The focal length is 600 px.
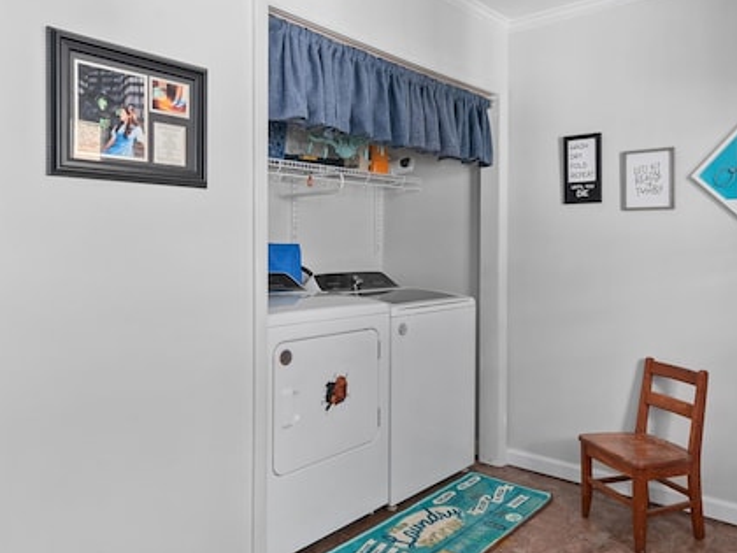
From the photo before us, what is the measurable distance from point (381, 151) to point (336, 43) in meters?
1.10

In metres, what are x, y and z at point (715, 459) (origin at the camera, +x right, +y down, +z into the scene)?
(1.62, 0.85, 2.77)

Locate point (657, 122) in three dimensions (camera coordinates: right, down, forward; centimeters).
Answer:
(143, -76, 283)

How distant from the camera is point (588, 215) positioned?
3085 mm

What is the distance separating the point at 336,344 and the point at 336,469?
0.53 m

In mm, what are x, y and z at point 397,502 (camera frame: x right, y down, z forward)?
(145, 1070, 2944)

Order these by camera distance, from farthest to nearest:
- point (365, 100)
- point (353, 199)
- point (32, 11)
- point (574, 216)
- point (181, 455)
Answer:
point (353, 199) → point (574, 216) → point (365, 100) → point (181, 455) → point (32, 11)

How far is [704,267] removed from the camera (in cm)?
273

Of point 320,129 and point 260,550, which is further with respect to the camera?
point 320,129

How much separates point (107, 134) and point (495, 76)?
224cm

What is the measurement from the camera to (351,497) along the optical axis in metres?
2.70

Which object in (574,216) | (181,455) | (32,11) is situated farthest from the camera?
(574,216)

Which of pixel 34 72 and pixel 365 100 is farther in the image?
pixel 365 100

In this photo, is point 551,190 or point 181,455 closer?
point 181,455

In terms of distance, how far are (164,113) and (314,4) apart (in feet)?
2.67

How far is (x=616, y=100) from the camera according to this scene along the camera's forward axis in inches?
116

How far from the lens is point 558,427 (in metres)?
3.28

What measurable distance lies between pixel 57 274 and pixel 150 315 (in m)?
0.30

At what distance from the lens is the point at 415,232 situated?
12.5 feet

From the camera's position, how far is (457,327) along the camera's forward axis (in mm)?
3199

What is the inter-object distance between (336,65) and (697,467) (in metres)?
2.30

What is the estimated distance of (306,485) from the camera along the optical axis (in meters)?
2.49

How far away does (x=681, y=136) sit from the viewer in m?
2.76
